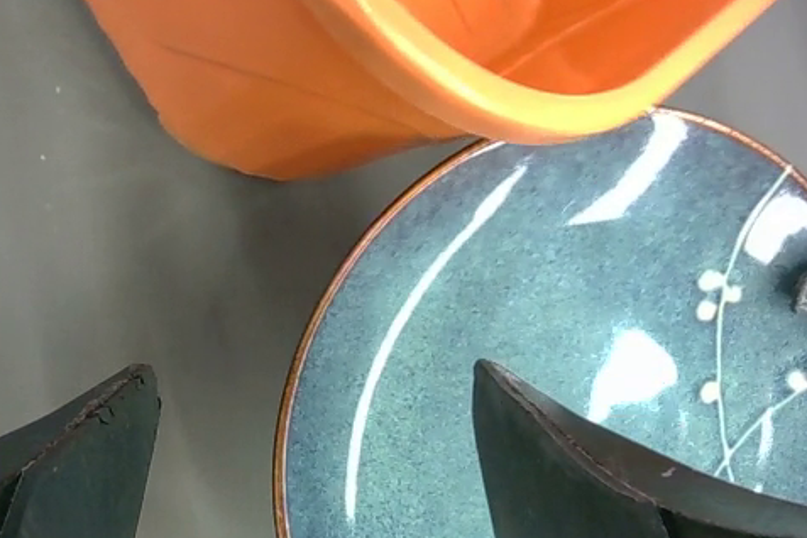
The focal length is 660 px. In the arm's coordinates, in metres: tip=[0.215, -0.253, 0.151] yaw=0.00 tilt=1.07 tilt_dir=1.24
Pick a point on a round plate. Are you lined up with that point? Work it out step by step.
Round plate: pixel (621, 266)
Going straight down, the gripper lands at: (150, 373)
Offset right in the image ≈ 0.118 m
Offset up in the image ≈ 0.034 m
Image right, in the arm's axes = (cos(yaw), sin(yaw)) = (cos(0.00), sin(0.00)) = (1.000, 0.000)
Image up, in the arm's axes = (-sin(yaw), cos(yaw)) = (0.000, 1.000)
Move = offset right × image right + offset up × image up = 0.118 × (1.000, 0.000) + 0.034 × (0.000, 1.000) = (0.118, 0.034) m
Goal = tip + move = (0.215, -0.253) + (0.118, 0.034) = (0.333, -0.219) m
Distance to move = √(0.118² + 0.034²) = 0.123 m
Lined up (within 0.02 m)? 0.123 ≥ 0.02, so no
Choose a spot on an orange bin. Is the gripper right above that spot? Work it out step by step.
Orange bin: pixel (305, 31)
Going straight down, the gripper lands at: (150, 373)
Offset right in the image ≈ -0.008 m (measured in the arm's xy plane; from this camera angle, the point appears right of the landing spot)
Offset up in the image ≈ 0.075 m
Image right, in the arm's axes = (cos(yaw), sin(yaw)) = (cos(0.00), sin(0.00)) = (1.000, 0.000)
Image up, in the arm's axes = (-sin(yaw), cos(yaw)) = (0.000, 1.000)
Move = offset right × image right + offset up × image up = -0.008 × (1.000, 0.000) + 0.075 × (0.000, 1.000) = (-0.008, 0.075) m
Goal = tip + move = (0.215, -0.253) + (-0.008, 0.075) = (0.207, -0.178) m
Distance to move = √((-0.008)² + 0.075²) = 0.075 m
Lined up (within 0.02 m)? 0.075 ≥ 0.02, so no
